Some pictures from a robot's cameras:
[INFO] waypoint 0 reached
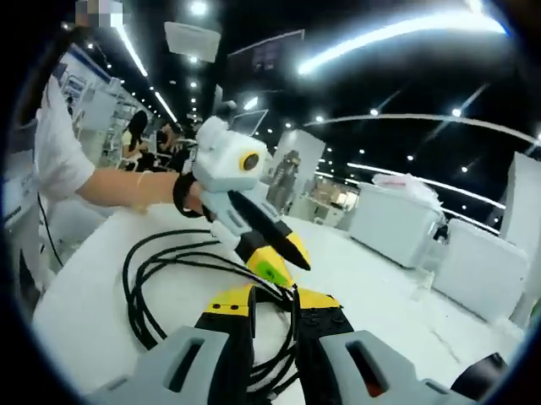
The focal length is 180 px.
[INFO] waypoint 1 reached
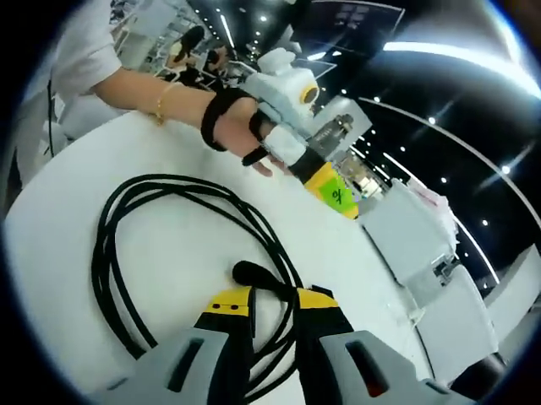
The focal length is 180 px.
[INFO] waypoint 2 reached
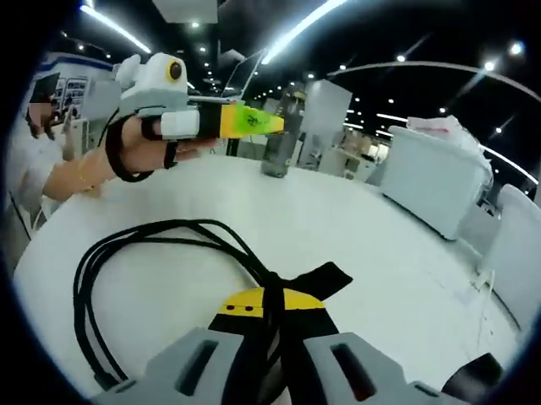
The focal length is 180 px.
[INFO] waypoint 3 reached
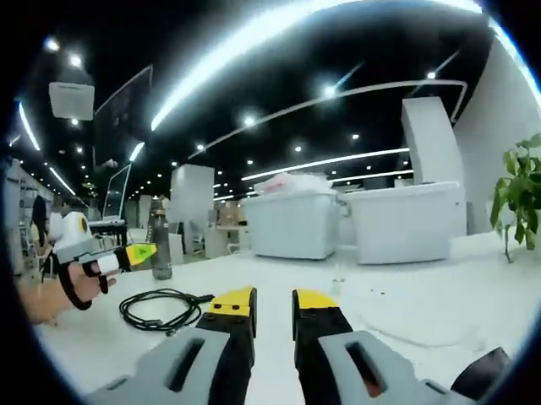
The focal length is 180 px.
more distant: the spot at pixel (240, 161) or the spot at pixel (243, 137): spot at pixel (240, 161)
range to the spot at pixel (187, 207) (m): 4.56
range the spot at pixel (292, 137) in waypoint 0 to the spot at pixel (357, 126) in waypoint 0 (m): 2.07
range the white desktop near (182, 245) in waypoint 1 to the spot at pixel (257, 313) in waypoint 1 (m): 0.08
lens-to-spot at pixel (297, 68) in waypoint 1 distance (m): 0.16
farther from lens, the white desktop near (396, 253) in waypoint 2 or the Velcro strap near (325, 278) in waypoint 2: white desktop
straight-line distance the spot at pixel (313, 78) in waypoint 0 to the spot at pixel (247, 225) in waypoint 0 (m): 3.60
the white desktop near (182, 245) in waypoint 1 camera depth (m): 0.12
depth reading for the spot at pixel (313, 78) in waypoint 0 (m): 2.77
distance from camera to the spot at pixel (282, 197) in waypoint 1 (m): 0.33
